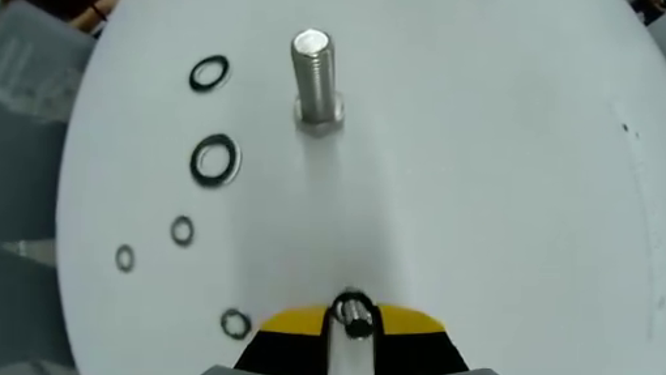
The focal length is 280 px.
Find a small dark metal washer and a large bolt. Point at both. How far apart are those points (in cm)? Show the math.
Small dark metal washer: at (218, 59), depth ≈ 18.5 cm
Large bolt: at (320, 111), depth ≈ 14.9 cm
Offset across the image ≈ 10.1 cm
Depth offset = 18.5 - 14.9 = 3.6 cm
Total distance = √(offset across the image² + depth offset²) = √(10.1² + 3.6²) = 10.7 cm
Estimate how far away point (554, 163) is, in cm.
16.5
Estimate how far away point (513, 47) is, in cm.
19.5
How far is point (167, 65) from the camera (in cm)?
18.6
